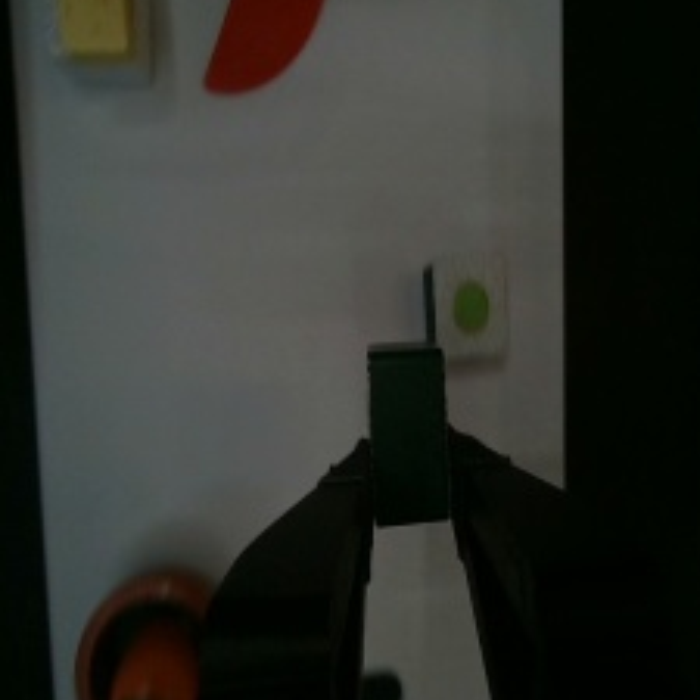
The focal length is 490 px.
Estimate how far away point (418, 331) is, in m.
0.26
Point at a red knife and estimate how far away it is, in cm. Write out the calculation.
Position in the image: (269, 20)
Endpoints: (224, 20), (304, 46)
Apparent span = √((304 - 224)² + (46 - 20)²) = 84 px
True span ≈ 3.8 cm
Depth = focal length · true span / apparent span = 490 · 3.8 / 84 = 22.2 cm
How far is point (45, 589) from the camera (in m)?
0.24
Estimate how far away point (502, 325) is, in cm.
23.4
